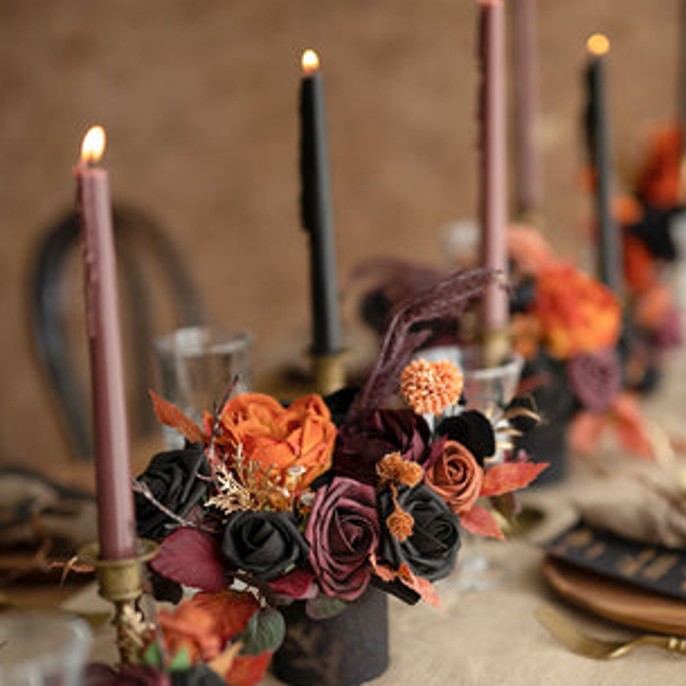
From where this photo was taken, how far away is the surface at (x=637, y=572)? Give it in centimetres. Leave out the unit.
129
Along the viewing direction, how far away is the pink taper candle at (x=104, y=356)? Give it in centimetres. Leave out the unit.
99
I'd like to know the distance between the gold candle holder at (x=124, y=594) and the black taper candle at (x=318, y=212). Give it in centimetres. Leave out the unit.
34
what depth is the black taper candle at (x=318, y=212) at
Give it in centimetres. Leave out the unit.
125
